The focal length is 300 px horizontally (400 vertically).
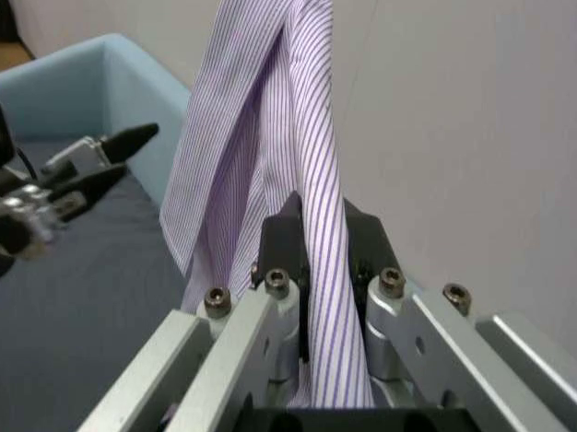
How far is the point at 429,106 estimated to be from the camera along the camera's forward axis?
0.64 meters

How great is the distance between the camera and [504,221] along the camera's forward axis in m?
0.59

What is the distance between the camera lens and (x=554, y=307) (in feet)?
1.82

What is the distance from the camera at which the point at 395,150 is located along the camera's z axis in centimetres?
69.7

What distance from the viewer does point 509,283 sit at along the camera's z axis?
0.59 m

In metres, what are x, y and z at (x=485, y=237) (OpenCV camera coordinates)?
(0.400, 0.032, 0.609)

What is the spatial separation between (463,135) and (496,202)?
11.7 cm

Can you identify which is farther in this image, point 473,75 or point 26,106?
point 26,106

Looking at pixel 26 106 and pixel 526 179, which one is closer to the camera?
pixel 526 179

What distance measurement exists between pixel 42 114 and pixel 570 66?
5.593 feet

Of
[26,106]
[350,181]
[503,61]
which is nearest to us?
[503,61]

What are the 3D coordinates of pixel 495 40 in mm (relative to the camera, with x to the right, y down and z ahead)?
(385, -245, 555)

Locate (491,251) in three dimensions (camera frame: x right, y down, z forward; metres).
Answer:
(0.411, 0.053, 0.605)

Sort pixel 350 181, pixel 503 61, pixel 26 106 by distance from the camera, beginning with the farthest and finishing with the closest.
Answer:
pixel 26 106, pixel 350 181, pixel 503 61

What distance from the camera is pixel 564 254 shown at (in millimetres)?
538

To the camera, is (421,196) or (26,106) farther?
(26,106)

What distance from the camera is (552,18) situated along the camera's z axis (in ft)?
1.66

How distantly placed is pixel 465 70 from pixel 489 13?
0.08 m

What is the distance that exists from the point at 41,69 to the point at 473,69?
4.993 feet

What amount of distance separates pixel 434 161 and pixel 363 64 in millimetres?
238

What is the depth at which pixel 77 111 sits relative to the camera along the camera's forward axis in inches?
53.91

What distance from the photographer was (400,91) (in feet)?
2.20

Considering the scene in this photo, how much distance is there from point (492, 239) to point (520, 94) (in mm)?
209
